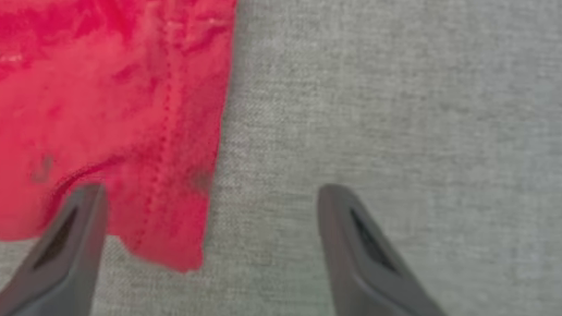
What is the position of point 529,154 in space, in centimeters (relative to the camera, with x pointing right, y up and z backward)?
(6.8, 0.1, -15.8)

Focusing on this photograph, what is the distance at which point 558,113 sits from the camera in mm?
161

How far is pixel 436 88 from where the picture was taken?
15.5 cm

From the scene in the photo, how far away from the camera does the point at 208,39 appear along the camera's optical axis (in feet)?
0.44

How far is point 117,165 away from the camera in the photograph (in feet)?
0.40

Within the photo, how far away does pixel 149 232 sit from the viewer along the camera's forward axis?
129 mm

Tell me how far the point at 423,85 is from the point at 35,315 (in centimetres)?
11.9

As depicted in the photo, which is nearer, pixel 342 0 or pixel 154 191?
pixel 154 191

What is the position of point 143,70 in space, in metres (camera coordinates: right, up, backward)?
(-0.034, 0.022, -0.129)

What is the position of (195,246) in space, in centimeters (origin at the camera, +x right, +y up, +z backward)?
(-2.2, -2.3, -13.5)

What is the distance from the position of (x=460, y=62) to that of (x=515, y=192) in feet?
0.13

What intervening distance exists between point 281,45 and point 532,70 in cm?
7.1

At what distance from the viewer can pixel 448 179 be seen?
15.3 centimetres

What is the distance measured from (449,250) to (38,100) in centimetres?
11.4

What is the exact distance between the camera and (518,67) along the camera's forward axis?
16.0 centimetres

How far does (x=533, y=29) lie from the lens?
16.3cm

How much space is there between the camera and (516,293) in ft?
0.50

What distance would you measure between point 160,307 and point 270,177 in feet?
0.15

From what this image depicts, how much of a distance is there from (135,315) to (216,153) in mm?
48
